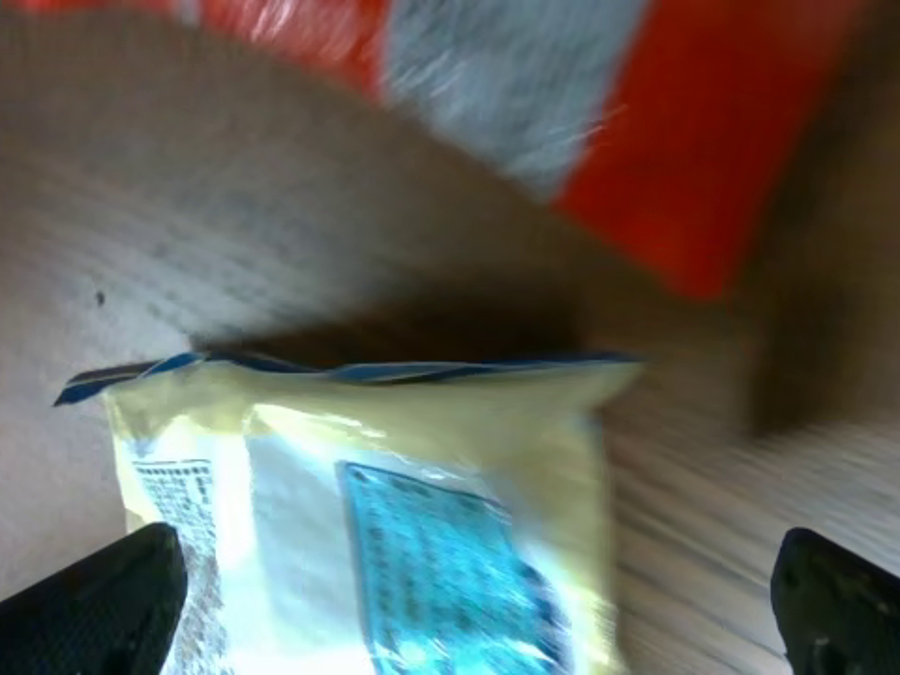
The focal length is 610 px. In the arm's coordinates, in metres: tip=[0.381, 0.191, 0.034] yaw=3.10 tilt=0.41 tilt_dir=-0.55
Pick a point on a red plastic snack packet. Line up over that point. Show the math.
Red plastic snack packet: at (634, 104)
Where the gripper would land: (500, 522)
Gap right in the image ≈ 0.018 m
Gap up in the image ≈ 0.068 m
Image right, in the arm's axes = (cos(yaw), sin(yaw)) = (cos(3.10), sin(3.10)) = (-0.999, 0.042)
Image up, in the arm's axes = (-sin(yaw), cos(yaw)) = (-0.042, -0.999)
Move = gap right × image right + gap up × image up = 0.018 × (-0.999, 0.042) + 0.068 × (-0.042, -0.999) = (-0.021, -0.067) m
Target = tip + move = (0.381, 0.191) + (-0.021, -0.067) = (0.360, 0.124) m
Length of the move = √((-0.021)² + (-0.067)²) = 0.070 m
Lined up before moving (within 0.02 m)? 0.070 ≥ 0.02, so no
